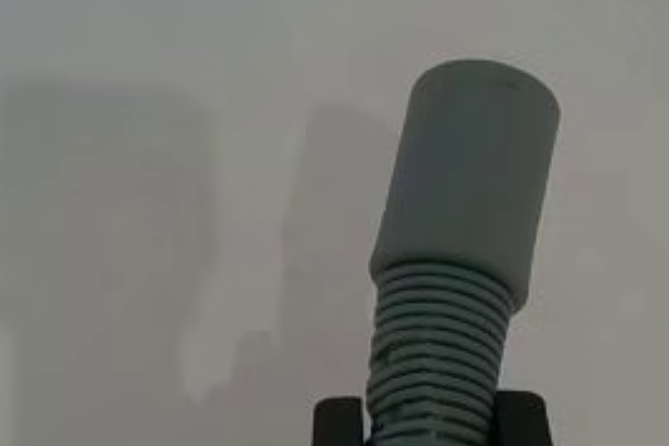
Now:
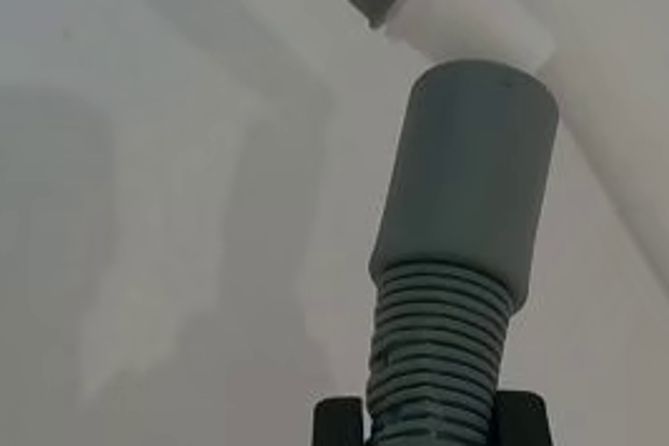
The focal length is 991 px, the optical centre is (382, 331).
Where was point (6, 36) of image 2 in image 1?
out of view
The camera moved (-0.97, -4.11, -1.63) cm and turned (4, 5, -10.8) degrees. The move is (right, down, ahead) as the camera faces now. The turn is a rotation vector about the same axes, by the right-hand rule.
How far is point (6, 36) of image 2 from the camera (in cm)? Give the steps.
Match in image 1: out of view, so can't triangulate
Depth ≈ 27.5 cm
